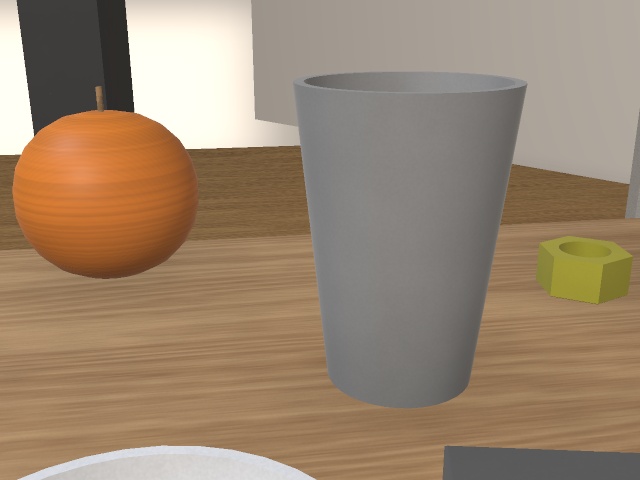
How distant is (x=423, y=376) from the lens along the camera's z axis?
0.203 metres

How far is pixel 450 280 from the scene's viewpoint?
0.631 ft

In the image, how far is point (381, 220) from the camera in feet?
0.605

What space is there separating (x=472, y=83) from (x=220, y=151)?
4114 mm

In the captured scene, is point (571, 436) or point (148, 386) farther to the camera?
point (148, 386)

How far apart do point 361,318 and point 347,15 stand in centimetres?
460.0

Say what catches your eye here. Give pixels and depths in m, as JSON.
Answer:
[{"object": "nut", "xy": [583, 271], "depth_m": 0.279}]

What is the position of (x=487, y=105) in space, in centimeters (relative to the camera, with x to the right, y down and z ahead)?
(4.2, -3.4, 17.5)

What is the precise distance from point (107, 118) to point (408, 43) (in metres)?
4.151

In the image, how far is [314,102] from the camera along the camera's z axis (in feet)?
0.604

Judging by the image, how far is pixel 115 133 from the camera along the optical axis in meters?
0.279

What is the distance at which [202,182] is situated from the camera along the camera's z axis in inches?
137.15

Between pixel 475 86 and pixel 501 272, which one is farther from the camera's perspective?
pixel 501 272

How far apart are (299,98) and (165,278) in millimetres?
144

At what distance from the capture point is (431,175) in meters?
0.178

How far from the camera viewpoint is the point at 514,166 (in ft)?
12.505

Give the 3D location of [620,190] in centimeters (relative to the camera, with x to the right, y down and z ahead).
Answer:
(140.7, -23.2, 329.6)

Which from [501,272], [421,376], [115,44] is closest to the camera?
[421,376]
